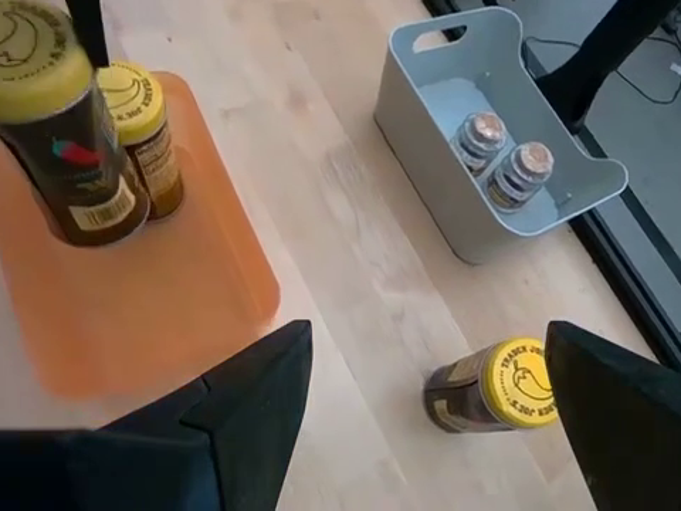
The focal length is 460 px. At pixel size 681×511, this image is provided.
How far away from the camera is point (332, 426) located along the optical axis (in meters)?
0.32

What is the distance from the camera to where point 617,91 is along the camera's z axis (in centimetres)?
178.5

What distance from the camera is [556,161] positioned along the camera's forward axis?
40.0 centimetres

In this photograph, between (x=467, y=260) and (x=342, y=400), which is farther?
(x=467, y=260)

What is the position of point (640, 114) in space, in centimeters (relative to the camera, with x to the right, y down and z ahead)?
(122.6, -57.8, 175.9)

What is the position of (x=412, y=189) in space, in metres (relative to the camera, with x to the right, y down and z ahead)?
(0.063, -0.057, 0.399)

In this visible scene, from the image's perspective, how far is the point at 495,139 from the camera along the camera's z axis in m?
0.36

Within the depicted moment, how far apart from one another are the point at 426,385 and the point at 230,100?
28.2 cm

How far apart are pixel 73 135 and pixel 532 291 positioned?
34.1cm

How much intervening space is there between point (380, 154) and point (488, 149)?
0.311 ft

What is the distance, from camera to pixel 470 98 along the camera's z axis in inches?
17.54

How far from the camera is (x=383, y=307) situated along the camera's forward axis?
354mm

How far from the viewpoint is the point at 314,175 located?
38.6 centimetres

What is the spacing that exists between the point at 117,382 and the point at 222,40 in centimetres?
29.7

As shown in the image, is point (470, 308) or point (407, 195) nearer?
point (470, 308)

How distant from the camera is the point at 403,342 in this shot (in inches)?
13.63

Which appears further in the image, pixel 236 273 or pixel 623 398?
pixel 236 273
